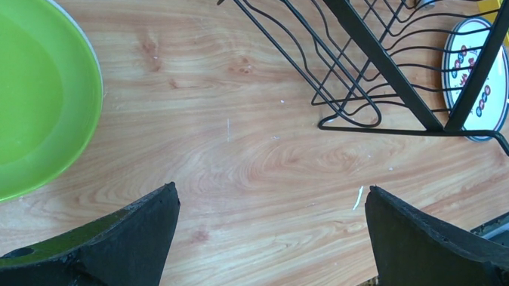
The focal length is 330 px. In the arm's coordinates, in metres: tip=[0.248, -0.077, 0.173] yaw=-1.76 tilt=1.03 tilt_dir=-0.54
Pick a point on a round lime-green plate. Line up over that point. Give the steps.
Round lime-green plate: at (25, 80)
Spot straight below the gripper: (177, 177)
Offset right in the picture ≈ -0.113 m
Offset up in the picture ≈ 0.068 m
Picture right, in the arm's axes = (cos(yaw), sin(yaw)) = (cos(-1.76), sin(-1.76)) = (-0.188, -0.982)
Picture up, in the arm's axes = (-sin(yaw), cos(yaw)) = (0.982, -0.188)
Move = offset right × picture right + offset up × picture up = -0.113 × (-0.188, -0.982) + 0.068 × (0.982, -0.188) = (0.088, 0.098) m
Goal = tip + move = (0.248, -0.077) + (0.088, 0.098) = (0.336, 0.021) m
Distance to move = √(0.088² + 0.098²) = 0.132 m
Lined up to begin with (within 0.02 m)? 0.132 ≥ 0.02, so no
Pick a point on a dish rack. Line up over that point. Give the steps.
Dish rack: at (347, 20)
Spot straight below the gripper: (177, 177)
Offset right in the picture ≈ 0.063 m
Offset up in the picture ≈ 0.102 m
Picture right, in the arm's axes = (cos(yaw), sin(yaw)) = (cos(-1.76), sin(-1.76)) = (-0.188, -0.982)
Picture up, in the arm's axes = (-sin(yaw), cos(yaw)) = (0.982, -0.188)
Move = offset right × picture right + offset up × picture up = 0.063 × (-0.188, -0.982) + 0.102 × (0.982, -0.188) = (0.088, -0.081) m
Goal = tip + move = (0.248, -0.077) + (0.088, -0.081) = (0.336, -0.158) m
Distance to move = √(0.088² + (-0.081)²) = 0.120 m
Lined up to begin with (within 0.02 m)? 0.120 ≥ 0.02, so no
